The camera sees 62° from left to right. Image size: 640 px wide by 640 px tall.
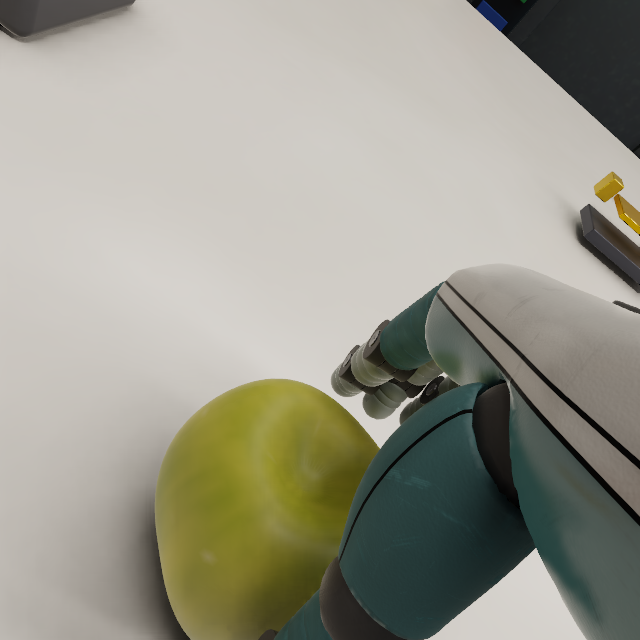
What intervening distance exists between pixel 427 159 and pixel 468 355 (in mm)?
460

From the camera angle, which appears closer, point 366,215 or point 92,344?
point 92,344

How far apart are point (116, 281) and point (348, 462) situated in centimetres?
14.4

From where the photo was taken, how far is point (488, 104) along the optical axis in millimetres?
765

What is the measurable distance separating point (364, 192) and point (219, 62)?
0.15 m

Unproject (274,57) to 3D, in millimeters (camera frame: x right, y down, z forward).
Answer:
(-40, -229, 466)

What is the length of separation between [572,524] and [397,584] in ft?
0.13

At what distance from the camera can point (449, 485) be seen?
8.5 cm

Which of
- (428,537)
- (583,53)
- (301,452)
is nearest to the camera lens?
(428,537)

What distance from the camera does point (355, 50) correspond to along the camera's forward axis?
0.59 meters

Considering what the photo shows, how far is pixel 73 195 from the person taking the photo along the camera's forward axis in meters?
0.26

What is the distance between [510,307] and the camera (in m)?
0.10

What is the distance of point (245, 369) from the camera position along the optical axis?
257mm

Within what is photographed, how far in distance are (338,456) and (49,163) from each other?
0.21 meters

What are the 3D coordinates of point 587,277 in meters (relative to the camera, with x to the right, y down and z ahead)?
(0.297, -0.047, 0.592)

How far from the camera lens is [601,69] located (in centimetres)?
375.6

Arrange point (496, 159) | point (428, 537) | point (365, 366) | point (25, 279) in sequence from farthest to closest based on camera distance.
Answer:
point (496, 159) → point (25, 279) → point (365, 366) → point (428, 537)

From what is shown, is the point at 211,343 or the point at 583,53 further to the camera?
the point at 583,53

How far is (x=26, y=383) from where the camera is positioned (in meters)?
0.20

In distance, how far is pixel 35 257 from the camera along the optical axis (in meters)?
0.23

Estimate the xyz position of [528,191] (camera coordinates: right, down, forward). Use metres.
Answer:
(0.253, -0.156, 0.646)

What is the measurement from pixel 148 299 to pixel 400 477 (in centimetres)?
18.7

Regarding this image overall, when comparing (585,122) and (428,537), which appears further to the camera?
(585,122)
